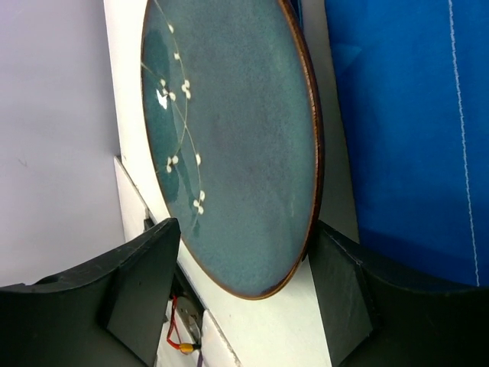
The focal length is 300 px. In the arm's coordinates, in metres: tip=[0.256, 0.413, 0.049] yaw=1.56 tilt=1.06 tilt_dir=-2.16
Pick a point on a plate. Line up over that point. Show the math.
Plate: at (231, 107)
Spot straight below the gripper: (284, 210)
Error right in the image ≈ -0.054 m
Error up in the image ≈ 0.050 m
Image right, in the arm's axes = (cos(yaw), sin(yaw)) = (cos(1.56), sin(1.56)) = (0.011, 1.000)
Image up, in the arm's axes = (-sin(yaw), cos(yaw)) = (-1.000, 0.011)
Move = error right × image right + error up × image up = -0.054 × (0.011, 1.000) + 0.050 × (-1.000, 0.011) = (-0.051, -0.053) m
Goal = tip + move = (0.256, 0.413) + (-0.051, -0.053) = (0.205, 0.360) m
Distance to move = √((-0.051)² + (-0.053)²) = 0.074 m
Lined up before the move (within 0.02 m)? 0.074 ≥ 0.02, so no
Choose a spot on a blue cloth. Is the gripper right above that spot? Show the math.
Blue cloth: at (411, 59)
Spot straight below the gripper: (284, 210)
Error right in the image ≈ 0.051 m
Error up in the image ≈ 0.076 m
Image right, in the arm's axes = (cos(yaw), sin(yaw)) = (cos(1.56), sin(1.56)) = (0.011, 1.000)
Image up, in the arm's axes = (-sin(yaw), cos(yaw)) = (-1.000, 0.011)
Move = error right × image right + error up × image up = 0.051 × (0.011, 1.000) + 0.076 × (-1.000, 0.011) = (-0.075, 0.052) m
Goal = tip + move = (0.256, 0.413) + (-0.075, 0.052) = (0.181, 0.465) m
Distance to move = √((-0.075)² + 0.052²) = 0.091 m
Lined up (within 0.02 m)? 0.091 ≥ 0.02, so no
